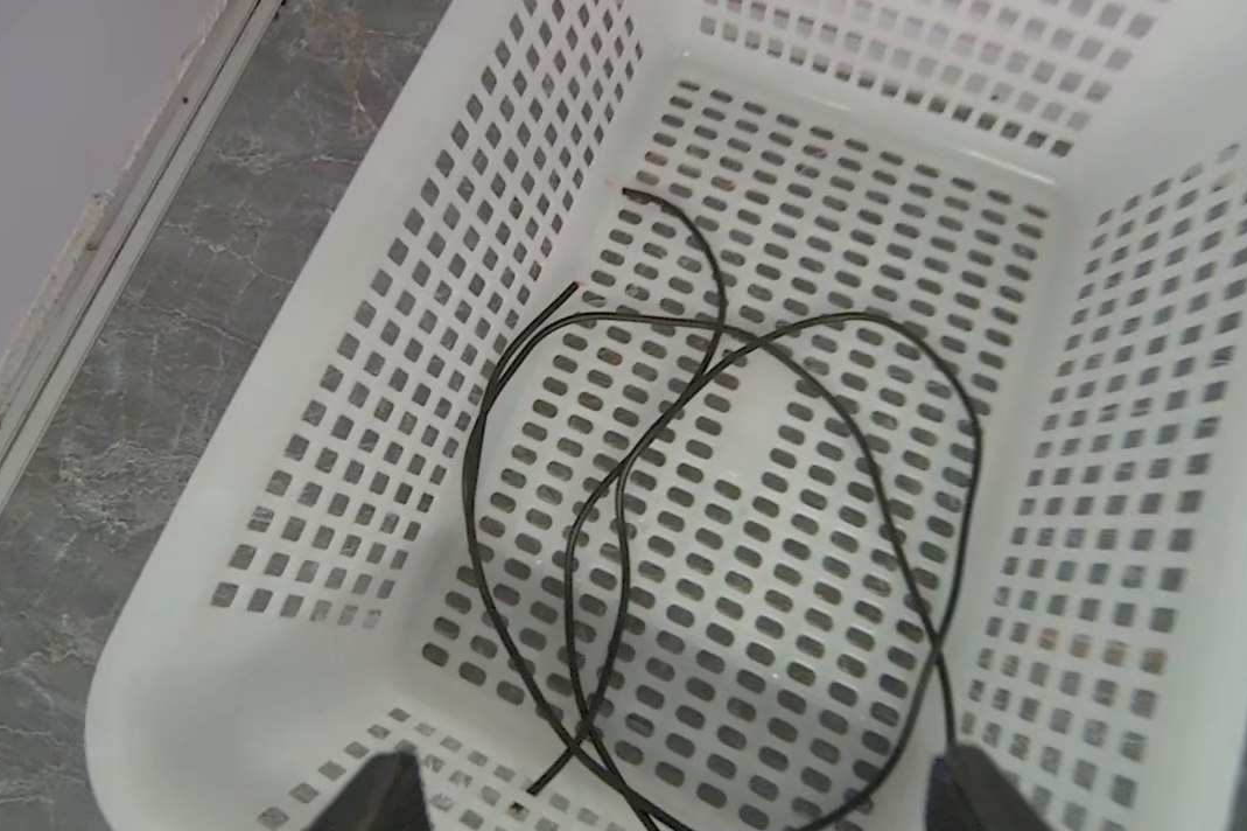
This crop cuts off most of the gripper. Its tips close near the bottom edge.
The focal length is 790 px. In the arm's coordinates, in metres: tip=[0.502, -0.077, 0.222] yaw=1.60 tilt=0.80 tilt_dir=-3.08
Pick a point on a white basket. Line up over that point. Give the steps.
White basket: at (983, 93)
Spot straight below the gripper: (665, 702)
Gap right in the image ≈ 0.129 m
Gap up in the image ≈ 0.212 m
Image right, in the arm's axes = (cos(yaw), sin(yaw)) = (cos(1.60), sin(1.60)) = (-0.029, 1.000)
Image up, in the arm's axes = (-sin(yaw), cos(yaw)) = (-1.000, -0.029)
Move = gap right × image right + gap up × image up = 0.129 × (-0.029, 1.000) + 0.212 × (-1.000, -0.029) = (-0.216, 0.123) m
Goal = tip + move = (0.502, -0.077) + (-0.216, 0.123) = (0.286, 0.046) m
Length of the move = √((-0.216)² + 0.123²) = 0.249 m
Lined up already (within 0.02 m)? 0.249 ≥ 0.02, so no
